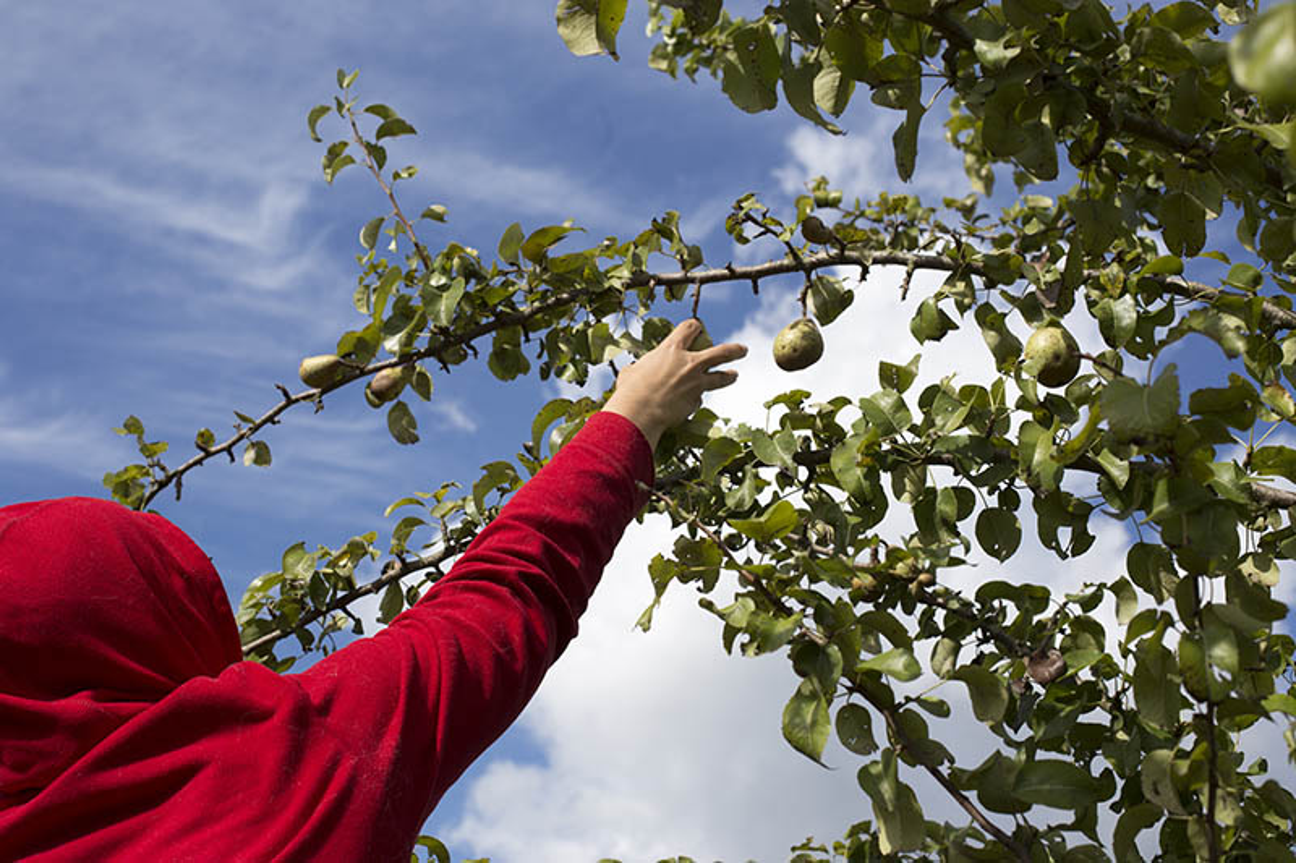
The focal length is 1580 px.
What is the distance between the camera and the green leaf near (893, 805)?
1.3m
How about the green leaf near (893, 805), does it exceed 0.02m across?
Yes
